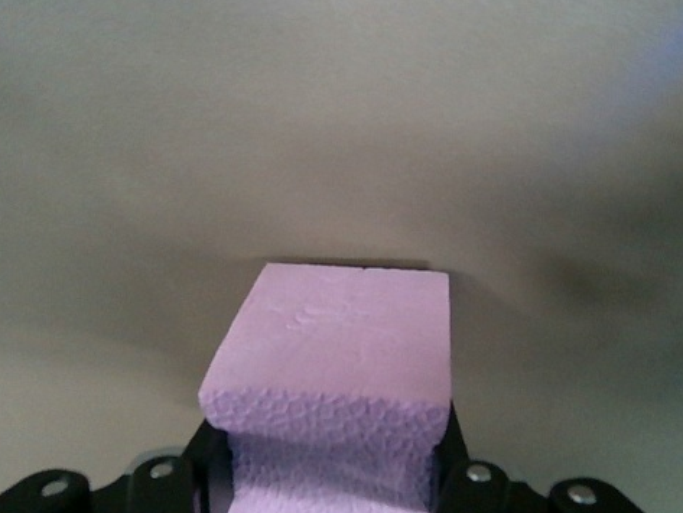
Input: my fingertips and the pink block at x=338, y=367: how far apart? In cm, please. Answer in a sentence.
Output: The straight-line distance between the gripper tips and the pink block at x=338, y=367 is 4.4 cm.
